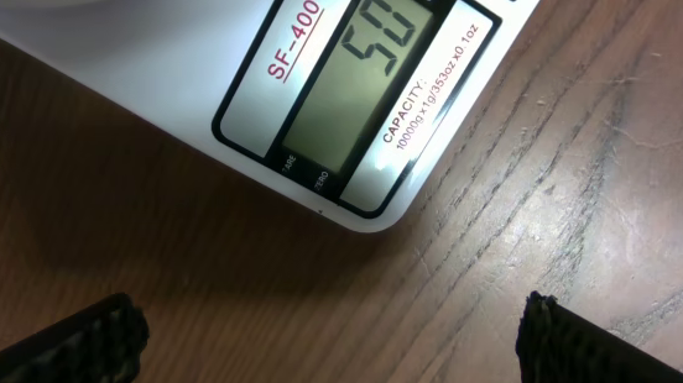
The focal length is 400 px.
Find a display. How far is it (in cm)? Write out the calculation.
Position in the image: (389, 21)
Endpoints: (328, 59), (388, 93)
Size in the image = sqrt((388 - 328)**2 + (93 - 59)**2) = 69 px
Actual size ~ 2.0 cm
Distance from the camera = focal length * actual size / size in the image = 400 * 2.0 / 69 = 11.6 cm
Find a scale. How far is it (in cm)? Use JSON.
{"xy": [309, 63], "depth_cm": 11.2}
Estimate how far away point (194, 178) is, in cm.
14.0
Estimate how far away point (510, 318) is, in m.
0.147
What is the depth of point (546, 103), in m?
0.132
